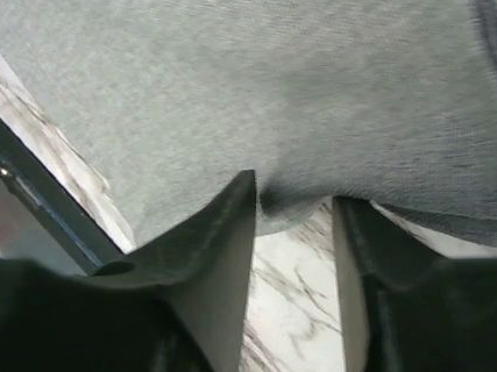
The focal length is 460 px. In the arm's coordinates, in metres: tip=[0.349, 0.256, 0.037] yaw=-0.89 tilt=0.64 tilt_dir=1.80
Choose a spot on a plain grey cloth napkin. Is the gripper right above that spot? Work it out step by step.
Plain grey cloth napkin: at (286, 8)
Where the gripper would land: (312, 162)
Error right in the image ≈ -0.010 m
Error up in the image ≈ 0.052 m
Image right, in the arm's axes = (cos(yaw), sin(yaw)) = (cos(-0.89), sin(-0.89)) = (0.629, -0.777)
Image up, in the arm's axes = (-sin(yaw), cos(yaw)) = (0.777, 0.629)
Move = error right × image right + error up × image up = -0.010 × (0.629, -0.777) + 0.052 × (0.777, 0.629) = (0.034, 0.040) m
Goal = tip + move = (0.349, 0.256) + (0.034, 0.040) = (0.383, 0.296) m
Length of the move = √(0.034² + 0.040²) = 0.052 m
Lined up (within 0.02 m)? 0.052 ≥ 0.02, so no
